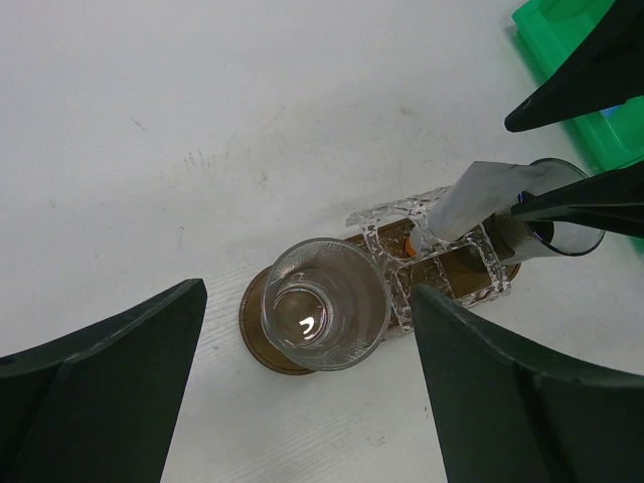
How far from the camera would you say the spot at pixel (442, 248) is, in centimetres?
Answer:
It's about 30.8 centimetres away.
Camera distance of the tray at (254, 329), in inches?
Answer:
13.0 inches, roughly.
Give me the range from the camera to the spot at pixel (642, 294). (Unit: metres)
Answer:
0.477 metres from the camera.
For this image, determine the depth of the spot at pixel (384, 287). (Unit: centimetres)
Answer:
Its depth is about 25.6 centimetres.
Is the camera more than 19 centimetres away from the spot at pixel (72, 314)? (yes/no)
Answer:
yes
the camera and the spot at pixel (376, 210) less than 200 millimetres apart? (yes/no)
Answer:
no
